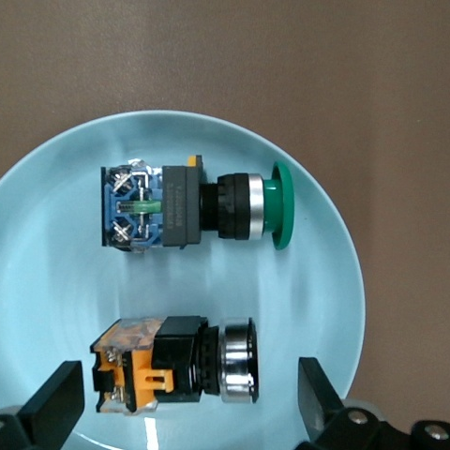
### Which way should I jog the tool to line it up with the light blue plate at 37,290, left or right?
Left

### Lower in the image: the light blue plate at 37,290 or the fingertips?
The fingertips

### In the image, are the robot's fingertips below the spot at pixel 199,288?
Yes

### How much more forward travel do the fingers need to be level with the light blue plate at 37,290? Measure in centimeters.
1.1 centimeters

